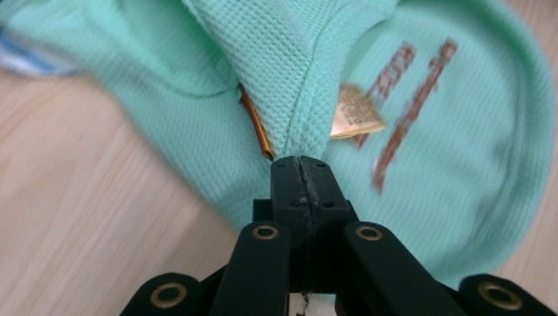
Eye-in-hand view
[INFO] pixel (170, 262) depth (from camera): 12 cm.
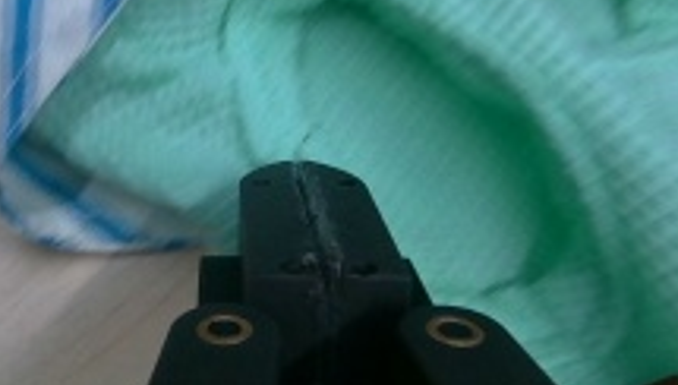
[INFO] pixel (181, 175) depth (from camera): 10 cm.
